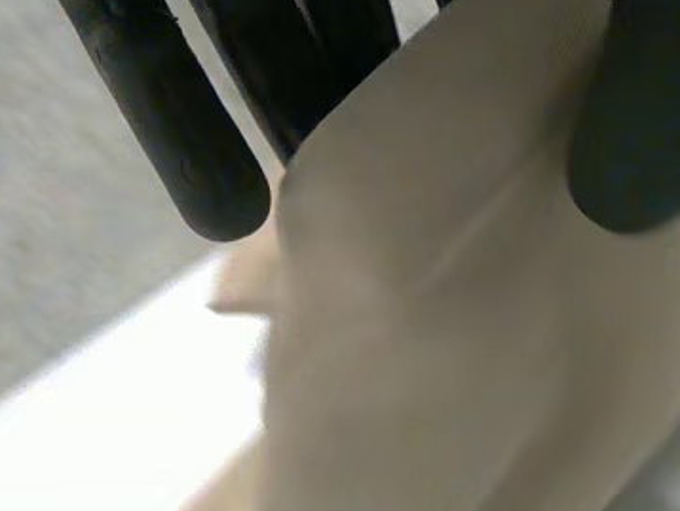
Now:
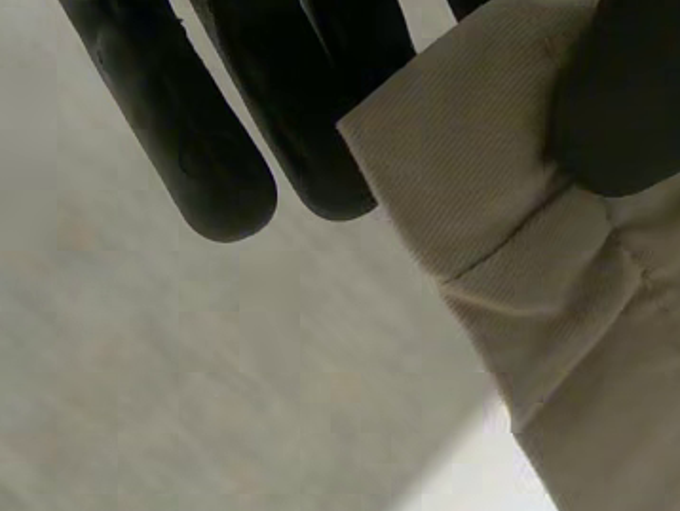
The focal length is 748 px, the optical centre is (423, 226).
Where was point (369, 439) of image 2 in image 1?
[56, 263]
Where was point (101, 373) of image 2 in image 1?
out of view
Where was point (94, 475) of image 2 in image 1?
out of view
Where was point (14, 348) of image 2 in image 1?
out of view
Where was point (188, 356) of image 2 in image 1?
out of view
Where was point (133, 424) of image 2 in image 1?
out of view
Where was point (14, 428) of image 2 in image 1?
out of view
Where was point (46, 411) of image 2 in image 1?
out of view
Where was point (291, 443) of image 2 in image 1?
out of view
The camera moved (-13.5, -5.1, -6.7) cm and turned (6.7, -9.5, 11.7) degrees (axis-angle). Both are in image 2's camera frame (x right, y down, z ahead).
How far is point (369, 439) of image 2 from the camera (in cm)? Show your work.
Same point in image 1: (56, 263)
Lens distortion: small
Corrected for the turn = (56, 263) rotated by (-6.7, 9.5, -11.7) degrees = (217, 405)
Parallax in x = 217 - 369 = -152 px
Pixels from centre = 217 - 423 = -206 px
Depth = (focal length * move right - pixels from centre * move ahead) / parallax = (748 * (-13.5) - (-206) * (-6.7)) / (-152) = (-10098 - 1380.2) / (-152) = -11478.2 / (-152) = 75.5 cm
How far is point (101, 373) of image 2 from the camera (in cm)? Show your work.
Same point in image 1: out of view, so can't triangulate
Depth: about 68.1 cm
